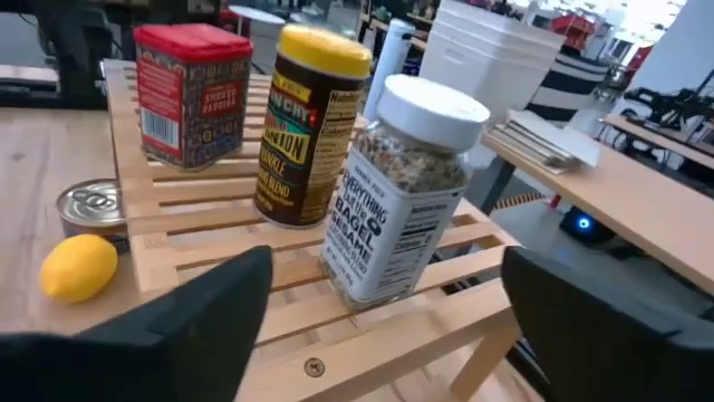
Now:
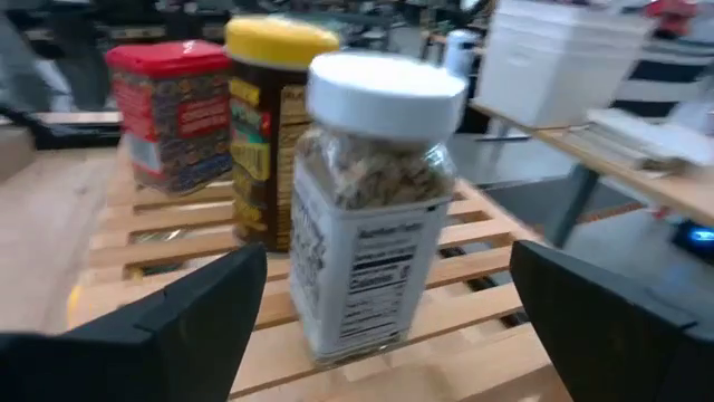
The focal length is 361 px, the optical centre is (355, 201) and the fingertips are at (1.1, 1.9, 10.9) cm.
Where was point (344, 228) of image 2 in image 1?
[403, 205]
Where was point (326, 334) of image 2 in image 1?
[369, 284]
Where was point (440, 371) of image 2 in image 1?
[436, 314]
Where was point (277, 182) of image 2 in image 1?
[311, 165]
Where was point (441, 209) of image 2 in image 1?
[460, 195]
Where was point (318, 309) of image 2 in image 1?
[367, 265]
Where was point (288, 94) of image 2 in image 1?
[333, 96]
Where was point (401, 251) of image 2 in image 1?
[430, 224]
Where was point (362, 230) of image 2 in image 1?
[414, 207]
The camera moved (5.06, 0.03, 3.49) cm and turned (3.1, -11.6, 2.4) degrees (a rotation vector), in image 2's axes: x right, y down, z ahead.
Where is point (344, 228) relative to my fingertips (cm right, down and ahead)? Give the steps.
In image 1: (403, 205)
Lens distortion: small
Corrected for the turn = (403, 205) rotated by (-3.1, 11.6, -2.4) degrees = (481, 222)
Disparity in x = 481 − 344 = 137 px
Pixels from centre = 481 − 355 = 126 px
Depth = (focal length × move right − pixels from centre × move ahead) / disparity = (361 × 5.06 − 126 × 3.49) / 137 = (1826.66 − 439.74) / 137 = 1386.92 / 137 = 10.1 cm
Right of the camera = (x − centre x) × depth / focal length = (344 − 355) × 10.1 / 361 = -0.3 cm
Down from the camera = (y − centre y) × depth / focal length = (228 − 201) × 10.1 / 361 = 0.8 cm
Offset = (right, down, depth) − fingertips = (-0.3, 0.8, 10.1) − (1.1, 1.9, 10.9) = (-1.4, -1.1, -0.8) cm
Is that point where the fingertips would close? maybe
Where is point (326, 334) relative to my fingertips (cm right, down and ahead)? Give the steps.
In image 1: (369, 284)
Lens distortion: small
Corrected for the turn = (369, 284) rotated by (-3.1, 11.6, -2.4) degrees = (449, 305)
Disparity in x = 449 − 326 = 123 px
Pixels from centre = 449 − 355 = 94 px
Depth = (focal length × move right − pixels from centre × move ahead) / disparity = (361 × 5.06 − 94 × 3.49) / 123 = (1826.66 − 328.06) / 123 = 1498.6 / 123 = 12.2 cm
Right of the camera = (x − centre x) × depth / focal length = (326 − 355) × 12.2 / 361 = -1.0 cm
Down from the camera = (y − centre y) × depth / focal length = (334 − 201) × 12.2 / 361 = 4.5 cm
Offset = (right, down, depth) − fingertips = (-1.0, 4.5, 12.2) − (1.1, 1.9, 10.9) = (-2.1, 2.6, 1.3) cm
Is that point where the fingertips would close? no
